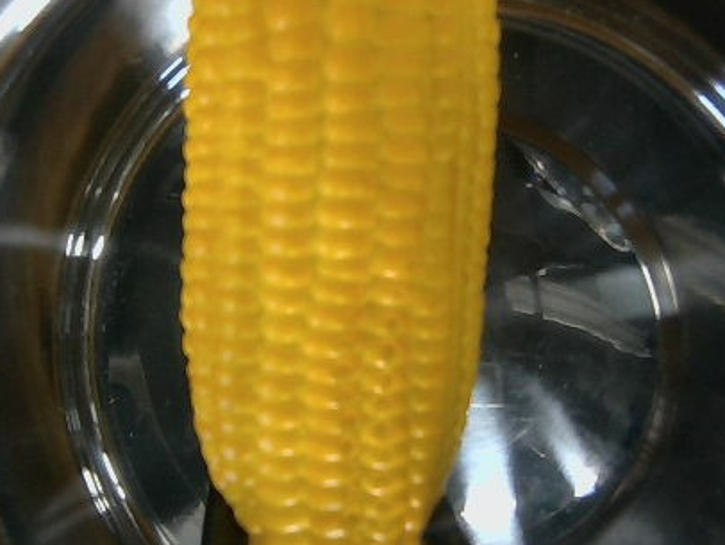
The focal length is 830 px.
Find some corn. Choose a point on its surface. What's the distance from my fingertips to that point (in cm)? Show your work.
Where the fingertips would meet: at (320, 521), depth ≈ 16.0 cm
Corn: at (340, 240), depth ≈ 12.7 cm
Forward = object depth - fingertip depth = 12.7 - 16.0 = -3.3 cm
Right of the fingertips ≈ 0.1 cm
Down from the fingertips ≈ -5.5 cm
Total distance = sqrt(forward^2 + right^2 + down^2) = sqrt((-3.3)^2 + 0.1^2 + (-5.5)^2) = 6.4 cm
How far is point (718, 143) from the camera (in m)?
0.194
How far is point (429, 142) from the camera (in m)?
0.126
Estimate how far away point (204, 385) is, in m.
0.139
